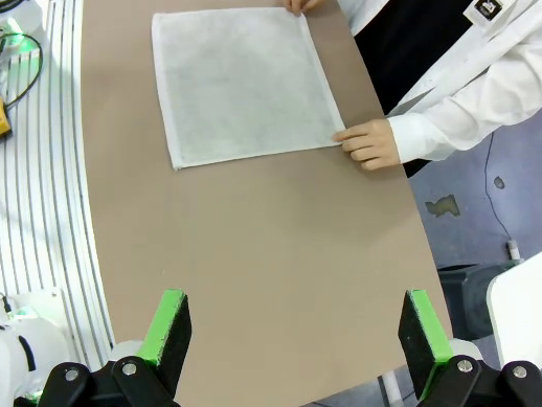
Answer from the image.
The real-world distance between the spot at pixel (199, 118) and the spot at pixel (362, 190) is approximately 33.4 cm.
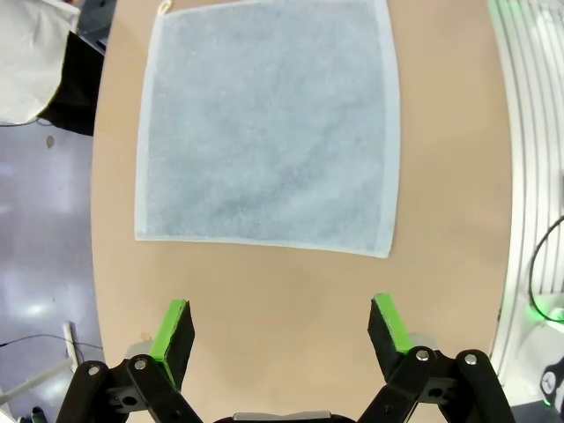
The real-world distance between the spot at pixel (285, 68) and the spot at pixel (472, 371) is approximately 38.1 cm.
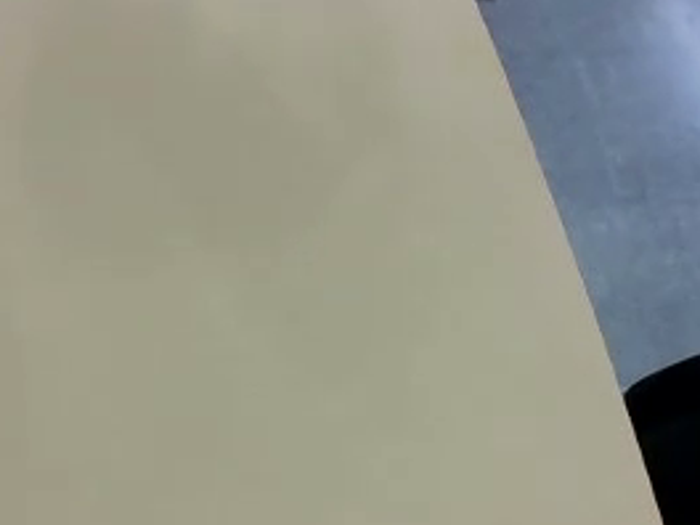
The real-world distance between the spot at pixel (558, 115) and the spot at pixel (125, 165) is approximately 150.6 cm.
